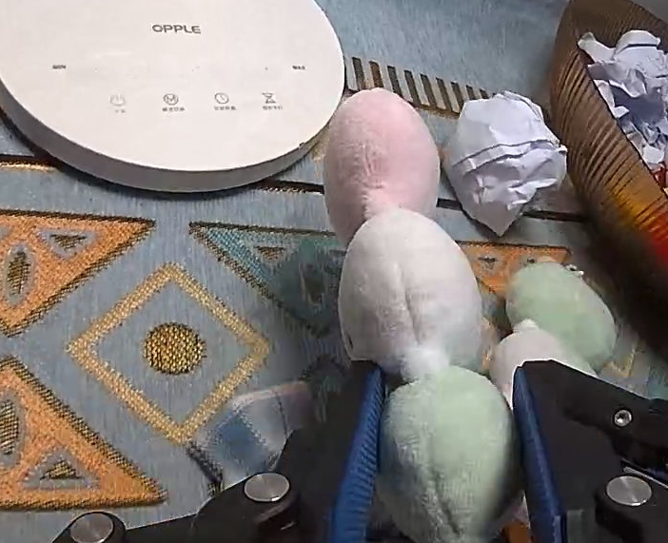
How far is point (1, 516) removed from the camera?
4.92 inches

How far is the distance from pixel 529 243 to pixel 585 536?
8.43 inches

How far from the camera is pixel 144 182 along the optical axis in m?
0.185

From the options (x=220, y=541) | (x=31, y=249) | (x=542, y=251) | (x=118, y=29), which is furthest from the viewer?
(x=542, y=251)

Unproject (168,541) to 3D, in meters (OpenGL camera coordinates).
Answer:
(-0.026, -0.040, -0.079)

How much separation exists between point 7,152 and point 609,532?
19.9 centimetres

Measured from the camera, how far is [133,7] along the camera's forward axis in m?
0.210

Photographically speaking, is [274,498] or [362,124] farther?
[362,124]

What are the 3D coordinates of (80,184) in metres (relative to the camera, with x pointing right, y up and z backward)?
(-0.087, 0.027, -0.183)

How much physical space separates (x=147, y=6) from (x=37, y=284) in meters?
0.123

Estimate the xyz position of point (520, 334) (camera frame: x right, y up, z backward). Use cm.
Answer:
(5.5, -1.9, -16.9)

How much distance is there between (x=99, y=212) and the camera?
18.2 cm

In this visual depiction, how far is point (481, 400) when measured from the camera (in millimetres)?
105

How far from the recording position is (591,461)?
0.267 feet

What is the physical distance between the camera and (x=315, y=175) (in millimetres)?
231

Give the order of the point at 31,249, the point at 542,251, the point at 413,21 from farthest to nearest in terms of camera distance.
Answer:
the point at 413,21, the point at 542,251, the point at 31,249

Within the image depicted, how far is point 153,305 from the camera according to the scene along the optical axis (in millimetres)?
175

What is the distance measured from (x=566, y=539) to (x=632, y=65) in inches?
11.67

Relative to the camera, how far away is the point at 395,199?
0.136 meters

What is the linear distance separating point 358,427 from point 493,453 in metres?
0.025

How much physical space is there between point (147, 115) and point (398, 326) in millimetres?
122

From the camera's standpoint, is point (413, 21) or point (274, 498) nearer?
point (274, 498)

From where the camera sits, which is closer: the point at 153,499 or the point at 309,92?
the point at 153,499
